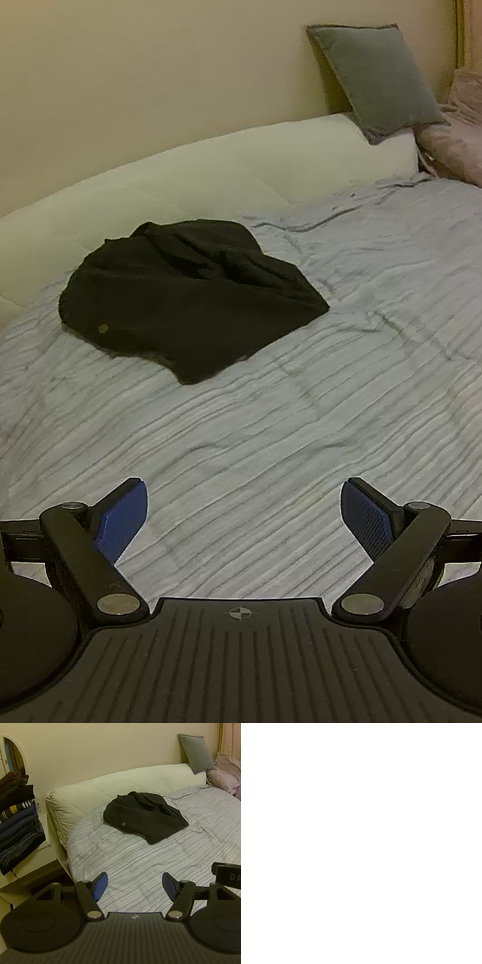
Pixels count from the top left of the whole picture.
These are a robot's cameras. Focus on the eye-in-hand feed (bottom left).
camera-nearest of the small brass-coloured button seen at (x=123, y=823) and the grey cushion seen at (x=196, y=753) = the small brass-coloured button
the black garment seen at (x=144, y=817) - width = 0.413 m
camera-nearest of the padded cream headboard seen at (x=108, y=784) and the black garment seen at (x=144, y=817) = the black garment
